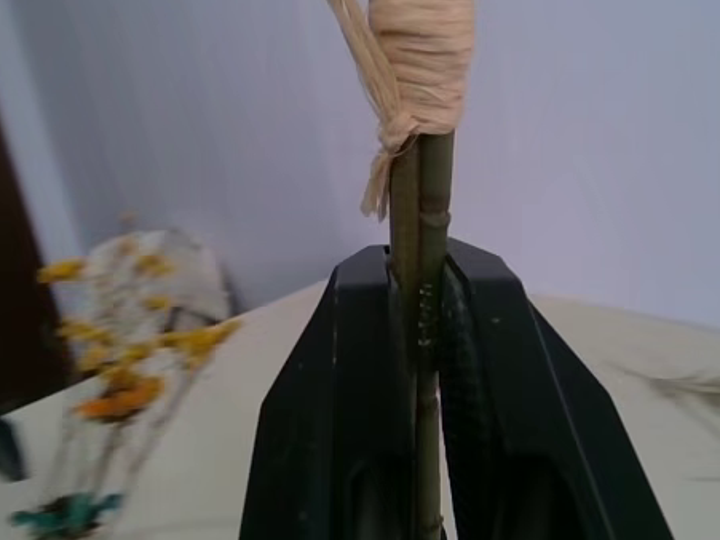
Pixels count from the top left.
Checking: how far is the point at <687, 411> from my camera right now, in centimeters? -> 53.7 centimeters
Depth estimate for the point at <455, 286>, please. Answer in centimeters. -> 8.1 centimeters
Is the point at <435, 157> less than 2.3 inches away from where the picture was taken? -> no
